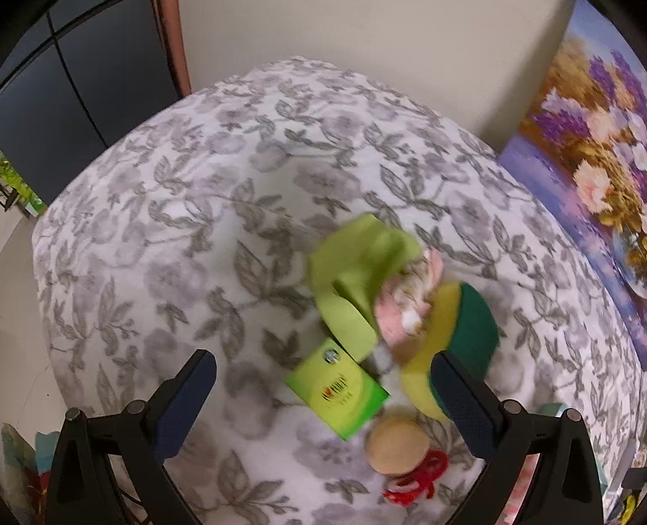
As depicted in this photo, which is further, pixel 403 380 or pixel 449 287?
pixel 449 287

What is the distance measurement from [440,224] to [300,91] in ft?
1.060

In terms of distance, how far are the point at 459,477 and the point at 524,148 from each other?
1.411 feet

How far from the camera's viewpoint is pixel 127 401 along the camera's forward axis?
15.9 centimetres

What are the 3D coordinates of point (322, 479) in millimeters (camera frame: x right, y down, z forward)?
(0, 167, 148)

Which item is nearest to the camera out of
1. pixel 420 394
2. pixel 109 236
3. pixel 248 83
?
pixel 420 394

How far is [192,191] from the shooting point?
26.2 centimetres

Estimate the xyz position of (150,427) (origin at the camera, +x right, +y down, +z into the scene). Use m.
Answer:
(-0.053, 0.049, 0.053)

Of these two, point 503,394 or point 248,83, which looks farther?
point 248,83

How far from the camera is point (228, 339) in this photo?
0.195 m

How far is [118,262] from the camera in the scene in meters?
0.219

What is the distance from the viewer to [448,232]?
254mm

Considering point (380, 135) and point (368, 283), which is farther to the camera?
point (380, 135)

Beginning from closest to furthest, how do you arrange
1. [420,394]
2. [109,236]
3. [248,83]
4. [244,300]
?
[420,394]
[244,300]
[109,236]
[248,83]

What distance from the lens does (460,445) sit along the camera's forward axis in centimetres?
15.9

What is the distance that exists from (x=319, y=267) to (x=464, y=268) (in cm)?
15.3

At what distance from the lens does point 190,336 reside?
0.193 metres

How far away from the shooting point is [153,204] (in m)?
0.254

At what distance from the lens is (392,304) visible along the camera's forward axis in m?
0.172

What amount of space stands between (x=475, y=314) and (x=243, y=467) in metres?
0.214

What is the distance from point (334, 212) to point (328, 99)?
24.2cm

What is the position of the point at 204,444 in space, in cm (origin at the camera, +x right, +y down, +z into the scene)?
(-9.6, 14.5, 15.3)

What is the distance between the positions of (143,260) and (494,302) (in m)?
0.363
